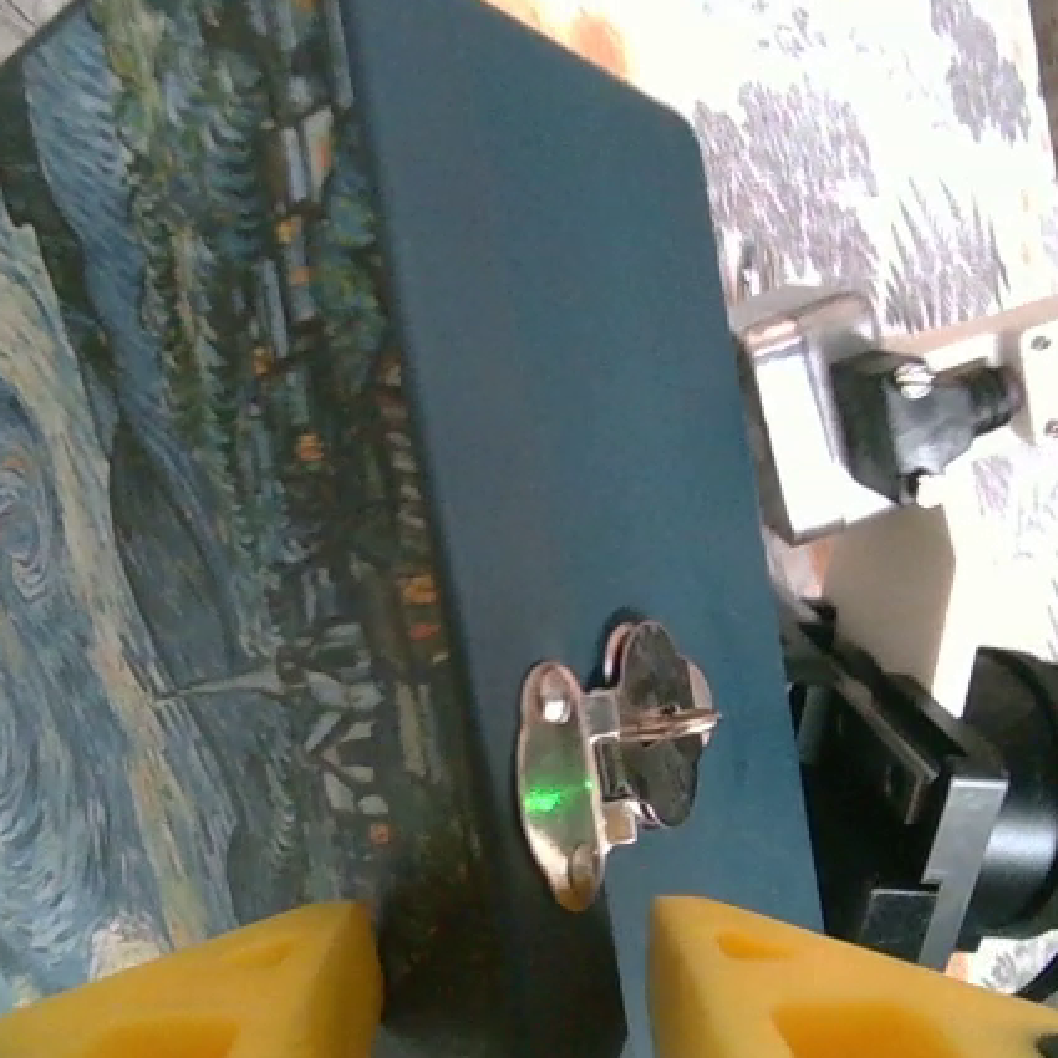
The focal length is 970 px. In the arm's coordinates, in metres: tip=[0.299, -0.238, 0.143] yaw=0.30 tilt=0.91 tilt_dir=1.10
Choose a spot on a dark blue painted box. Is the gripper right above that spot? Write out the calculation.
Dark blue painted box: at (158, 561)
Where the gripper would land: (507, 941)
Error right in the picture ≈ -0.022 m
Error up in the picture ≈ 0.039 m
Picture right, in the arm's axes = (cos(yaw), sin(yaw)) = (cos(0.30), sin(0.30)) = (0.955, 0.296)
Picture up, in the arm's axes = (-sin(yaw), cos(yaw)) = (-0.296, 0.955)
Move = error right · picture right + error up · picture up = -0.022 · (0.955, 0.296) + 0.039 · (-0.296, 0.955) = (-0.033, 0.031) m
Goal = tip + move = (0.299, -0.238) + (-0.033, 0.031) = (0.266, -0.207) m
Length of the move = √((-0.033)² + 0.031²) = 0.045 m
Lined up (within 0.02 m)? 0.045 ≥ 0.02, so no
